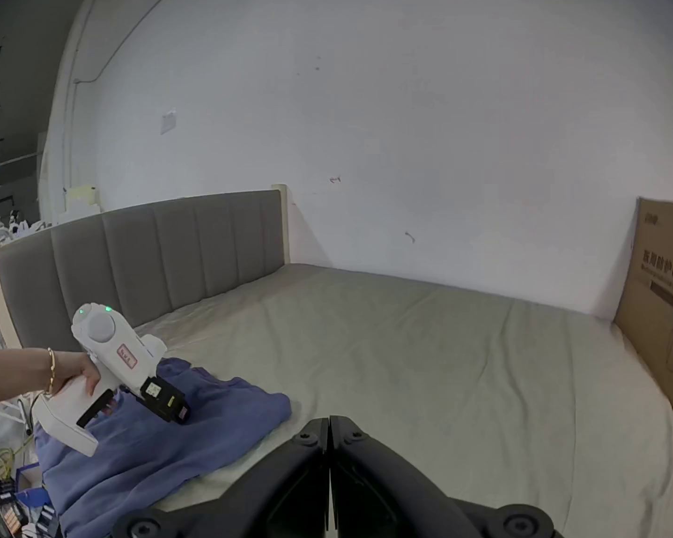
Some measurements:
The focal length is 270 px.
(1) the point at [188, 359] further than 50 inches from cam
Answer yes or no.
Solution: No.
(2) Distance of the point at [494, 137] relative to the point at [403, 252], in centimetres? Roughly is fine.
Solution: roughly 58 centimetres
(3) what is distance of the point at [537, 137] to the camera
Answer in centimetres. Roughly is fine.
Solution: Roughly 70 centimetres from the viewpoint.
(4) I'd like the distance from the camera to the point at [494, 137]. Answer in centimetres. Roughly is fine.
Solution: 78 centimetres, roughly.
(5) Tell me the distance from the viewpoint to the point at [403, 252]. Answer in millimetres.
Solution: 1064 millimetres from the camera.
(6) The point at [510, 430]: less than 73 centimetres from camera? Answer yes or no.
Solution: Yes.
